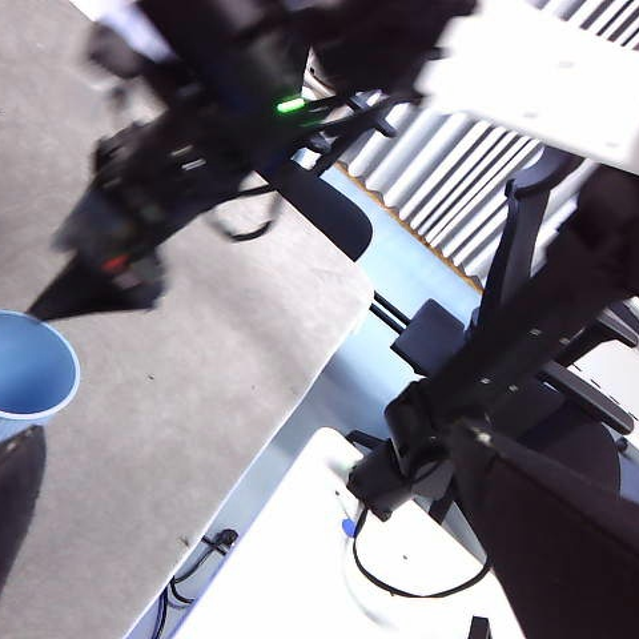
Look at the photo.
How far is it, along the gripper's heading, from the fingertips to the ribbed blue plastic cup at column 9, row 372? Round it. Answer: 11 in along the approach axis.
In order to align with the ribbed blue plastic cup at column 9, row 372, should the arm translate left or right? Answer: Pretty sure it's left.
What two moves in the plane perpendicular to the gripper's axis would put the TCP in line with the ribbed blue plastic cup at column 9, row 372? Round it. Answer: Move 7 in left and 4 in down.
